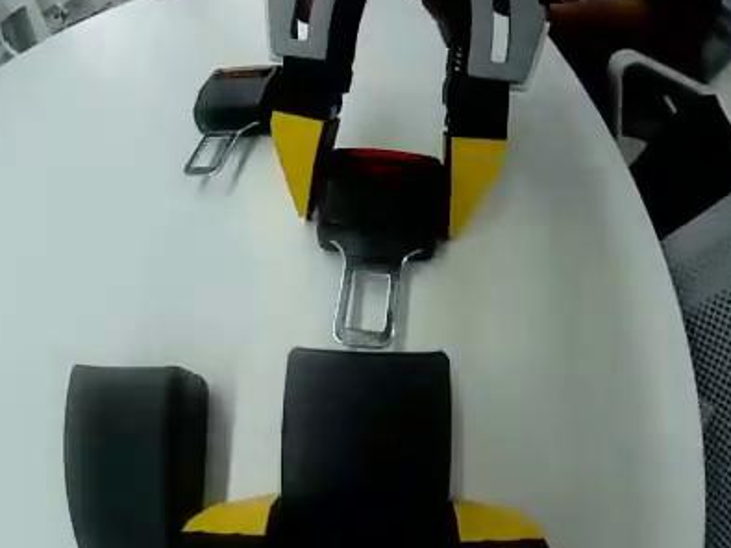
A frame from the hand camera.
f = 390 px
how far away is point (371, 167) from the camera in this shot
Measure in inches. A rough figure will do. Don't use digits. six inches
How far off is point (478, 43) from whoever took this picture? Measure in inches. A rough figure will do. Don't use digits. five inches
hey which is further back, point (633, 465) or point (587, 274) point (587, 274)
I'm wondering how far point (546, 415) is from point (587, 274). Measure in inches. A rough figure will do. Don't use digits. three inches
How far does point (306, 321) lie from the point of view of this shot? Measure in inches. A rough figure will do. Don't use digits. six inches
